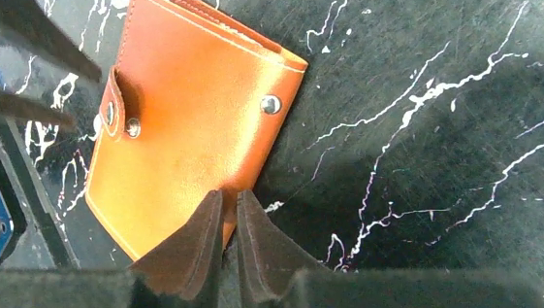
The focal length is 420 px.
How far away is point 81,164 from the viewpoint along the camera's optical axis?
22.1cm

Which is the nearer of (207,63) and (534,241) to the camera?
(534,241)

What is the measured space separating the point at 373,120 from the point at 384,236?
0.035m

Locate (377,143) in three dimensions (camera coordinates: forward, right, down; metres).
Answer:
(0.129, 0.031, -0.003)

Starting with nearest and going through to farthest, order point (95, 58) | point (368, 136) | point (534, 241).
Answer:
point (534, 241) → point (368, 136) → point (95, 58)

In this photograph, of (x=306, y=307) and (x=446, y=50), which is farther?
(x=446, y=50)

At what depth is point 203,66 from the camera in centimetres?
14.6

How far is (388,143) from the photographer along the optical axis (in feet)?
0.417

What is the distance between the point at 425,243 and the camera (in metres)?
0.124

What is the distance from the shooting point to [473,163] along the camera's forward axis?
11.5cm

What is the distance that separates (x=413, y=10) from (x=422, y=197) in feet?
0.172

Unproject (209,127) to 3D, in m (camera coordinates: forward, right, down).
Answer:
(0.148, -0.022, -0.009)

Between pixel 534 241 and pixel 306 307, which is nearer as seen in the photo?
pixel 306 307

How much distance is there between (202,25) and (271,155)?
5.2 cm

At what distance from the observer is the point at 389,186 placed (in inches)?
5.05

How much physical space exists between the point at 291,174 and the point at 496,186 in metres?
0.061

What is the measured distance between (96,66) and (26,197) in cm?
17.7

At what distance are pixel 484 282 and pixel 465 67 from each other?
0.299ft

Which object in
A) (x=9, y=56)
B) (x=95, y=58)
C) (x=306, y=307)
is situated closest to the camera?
(x=306, y=307)

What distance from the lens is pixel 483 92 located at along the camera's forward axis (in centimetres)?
11.2

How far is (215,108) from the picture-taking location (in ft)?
0.478

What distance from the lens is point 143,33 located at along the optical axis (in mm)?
162

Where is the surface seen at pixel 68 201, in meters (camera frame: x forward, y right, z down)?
(0.234, -0.118, 0.027)
